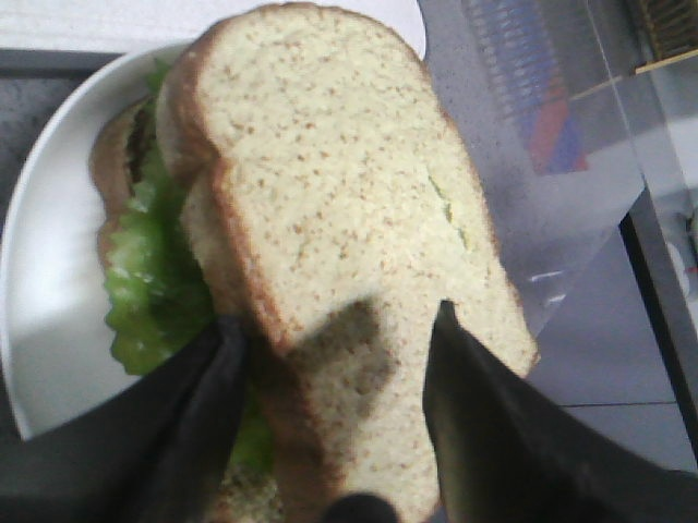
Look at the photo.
Query: How far is it from the surface at [500, 141] over to the surface at [390, 348], in inches? Roughly is fine.
Result: About 13 inches.
Query: How far is it from the surface at [352, 101] over to the surface at [40, 248], in inches? Roughly is fine.
Result: About 4 inches.
Query: How far is it from the surface at [190, 432] over to the surface at [143, 339], in inches? Roughly is fine.
Result: About 2 inches.
